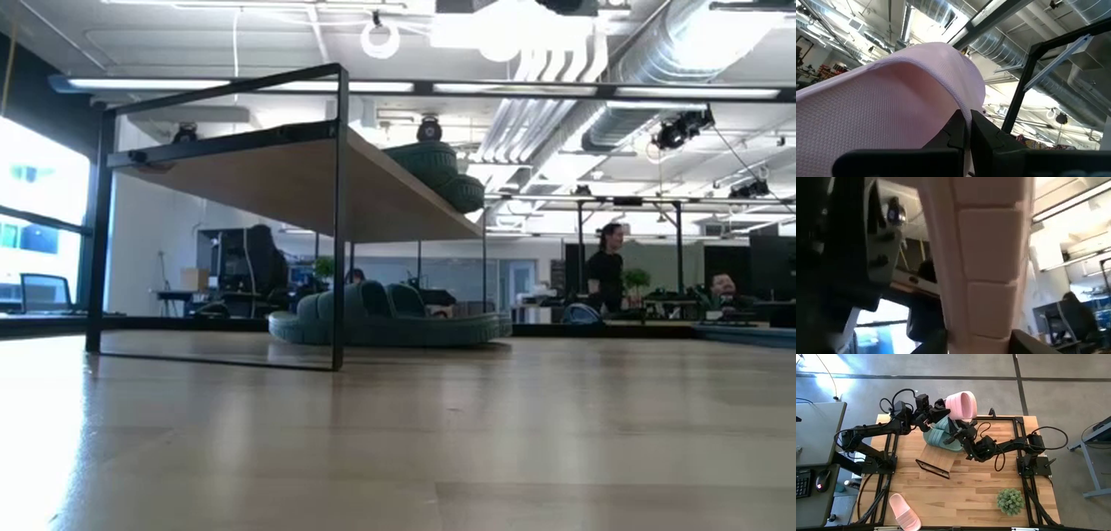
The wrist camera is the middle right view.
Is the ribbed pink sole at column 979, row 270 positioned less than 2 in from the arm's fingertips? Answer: Yes.
